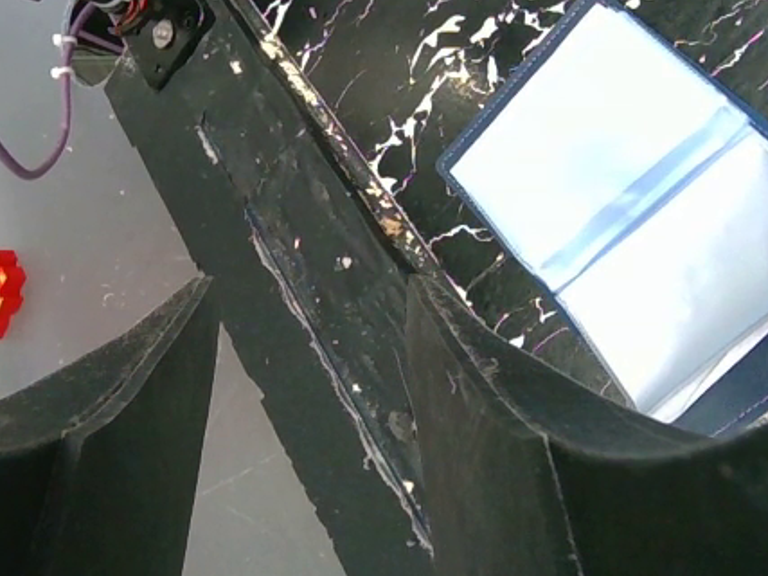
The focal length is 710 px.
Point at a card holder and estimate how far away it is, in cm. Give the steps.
Position in the image: (610, 161)
Endpoints: (580, 330), (761, 120)
Apparent size = √((761 - 580)² + (330 - 120)²) = 277 px
Physical size ≈ 9.9 cm
Distance = focal length × physical size / apparent size = 710 × 9.9 / 277 = 25.4 cm
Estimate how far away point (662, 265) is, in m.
0.26
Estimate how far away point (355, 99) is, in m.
0.37
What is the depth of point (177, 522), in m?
0.11
